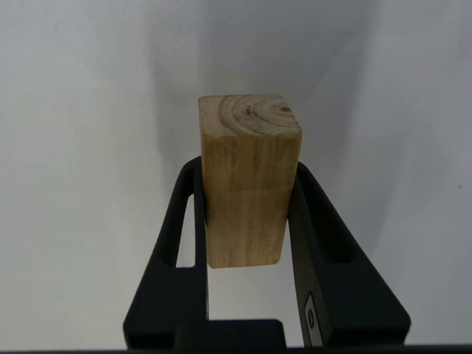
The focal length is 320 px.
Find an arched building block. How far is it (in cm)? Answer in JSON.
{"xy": [248, 182], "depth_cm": 9.8}
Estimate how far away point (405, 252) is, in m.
0.176
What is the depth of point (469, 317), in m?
0.207
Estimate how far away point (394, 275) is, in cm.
18.6
